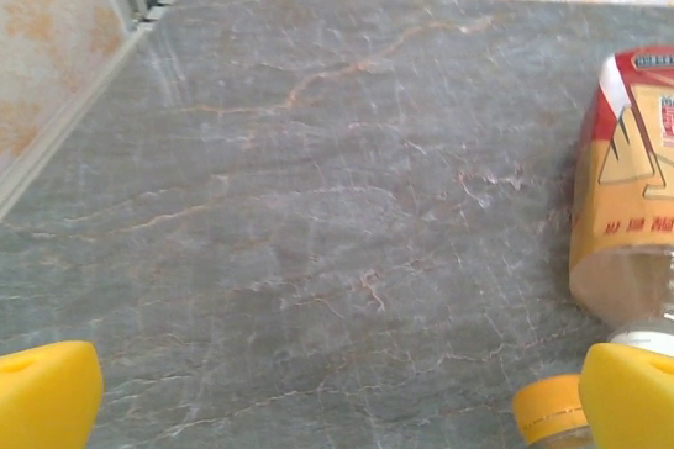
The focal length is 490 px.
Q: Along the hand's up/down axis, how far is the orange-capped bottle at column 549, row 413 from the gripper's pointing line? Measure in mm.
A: 68 mm down
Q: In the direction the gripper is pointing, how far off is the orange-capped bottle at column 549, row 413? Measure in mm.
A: 44 mm
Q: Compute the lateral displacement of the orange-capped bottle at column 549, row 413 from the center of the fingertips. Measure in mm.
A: 71 mm to the right
